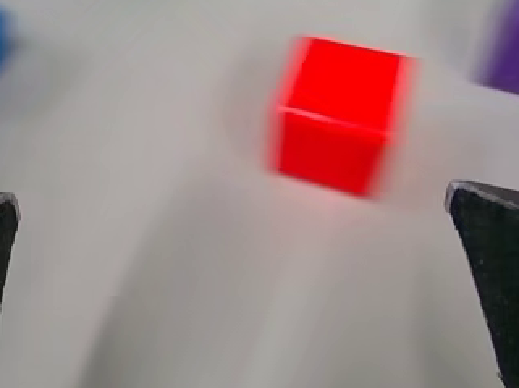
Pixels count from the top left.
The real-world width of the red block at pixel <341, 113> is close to 0.028 meters.
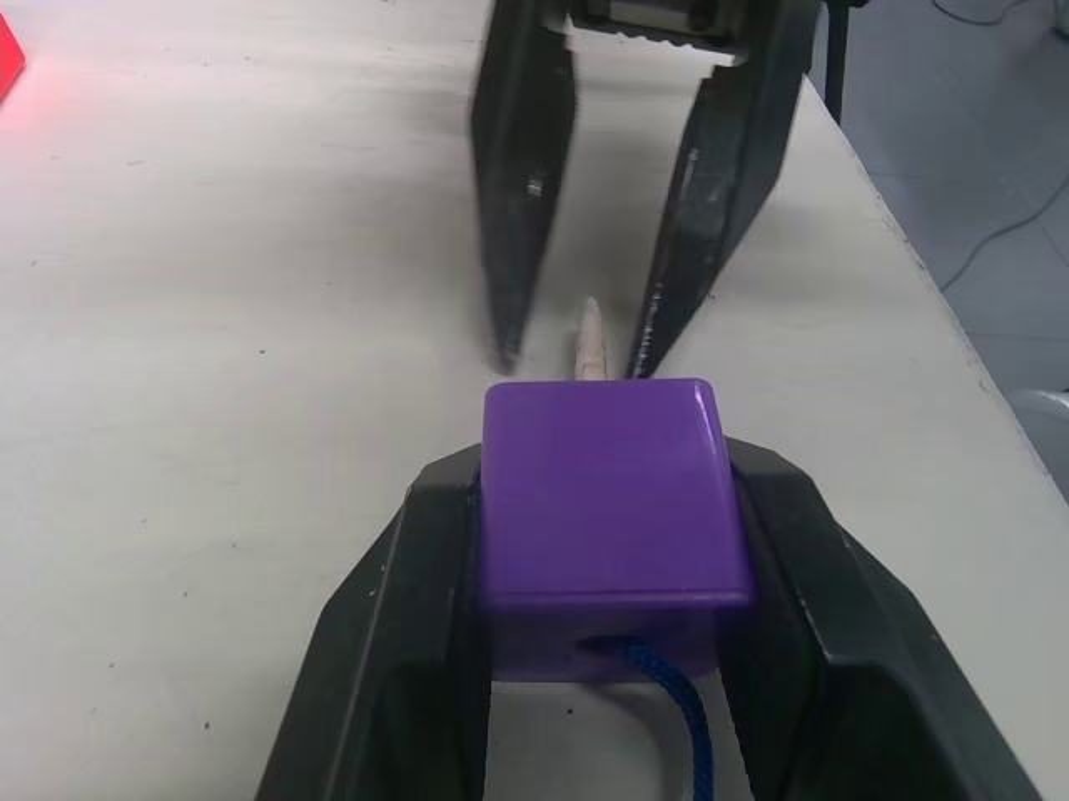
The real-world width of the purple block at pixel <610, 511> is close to 0.029 meters.
